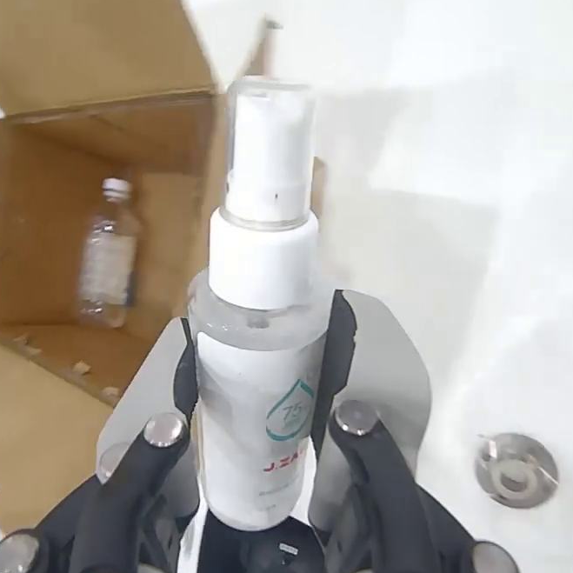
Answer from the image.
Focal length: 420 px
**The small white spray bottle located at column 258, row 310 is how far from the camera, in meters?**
The camera sees the small white spray bottle located at column 258, row 310 at a depth of 0.098 meters.

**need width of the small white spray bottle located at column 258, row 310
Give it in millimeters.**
To fit around the small white spray bottle located at column 258, row 310, the fingers should spread 37 millimeters.

